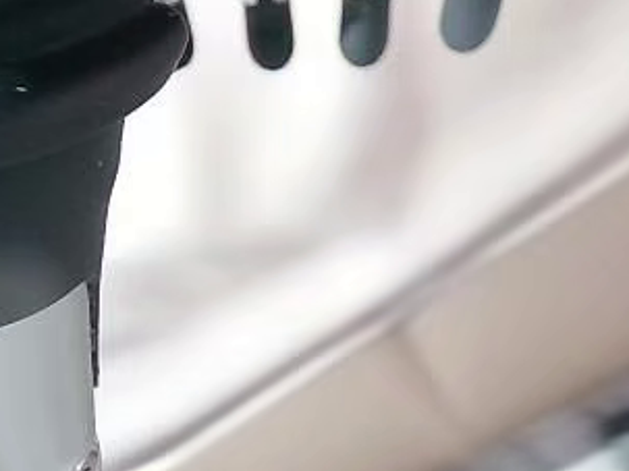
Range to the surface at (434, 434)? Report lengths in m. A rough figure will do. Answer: 0.38
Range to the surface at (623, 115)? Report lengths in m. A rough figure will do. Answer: 0.30
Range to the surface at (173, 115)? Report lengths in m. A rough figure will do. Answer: 0.26
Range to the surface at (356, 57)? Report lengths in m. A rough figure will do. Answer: 0.17
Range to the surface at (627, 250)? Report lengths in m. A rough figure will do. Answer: 0.34
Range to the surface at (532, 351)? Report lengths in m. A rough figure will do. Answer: 0.36
